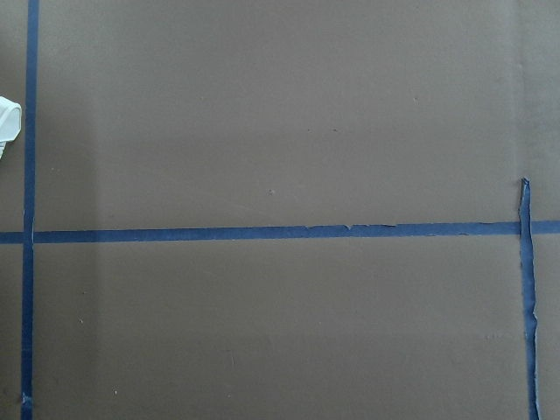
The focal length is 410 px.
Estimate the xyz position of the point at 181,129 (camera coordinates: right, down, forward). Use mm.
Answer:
(-82, -69, 338)

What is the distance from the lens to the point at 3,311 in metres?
0.339

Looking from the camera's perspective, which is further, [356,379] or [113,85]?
[113,85]

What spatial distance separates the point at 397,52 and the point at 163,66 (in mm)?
194

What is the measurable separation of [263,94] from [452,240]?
19.0 centimetres

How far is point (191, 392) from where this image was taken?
0.323 meters

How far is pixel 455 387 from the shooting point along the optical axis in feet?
1.009

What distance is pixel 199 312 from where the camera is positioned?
1.071ft

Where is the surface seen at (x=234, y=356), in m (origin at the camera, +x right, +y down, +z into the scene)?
(-0.037, 0.114, 0.322)

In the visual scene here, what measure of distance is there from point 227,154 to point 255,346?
0.156 m

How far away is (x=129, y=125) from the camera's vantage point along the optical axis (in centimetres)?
34.1

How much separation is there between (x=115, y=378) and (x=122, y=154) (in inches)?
7.20

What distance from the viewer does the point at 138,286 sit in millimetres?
332

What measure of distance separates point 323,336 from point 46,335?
0.227 metres

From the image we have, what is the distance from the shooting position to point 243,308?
12.75 inches

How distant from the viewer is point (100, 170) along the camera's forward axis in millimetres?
341

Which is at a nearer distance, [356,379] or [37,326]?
[356,379]

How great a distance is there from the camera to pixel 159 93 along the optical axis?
0.341 meters

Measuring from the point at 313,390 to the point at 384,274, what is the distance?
0.347ft

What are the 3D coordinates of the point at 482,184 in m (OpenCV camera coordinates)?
(0.157, -0.022, 0.316)
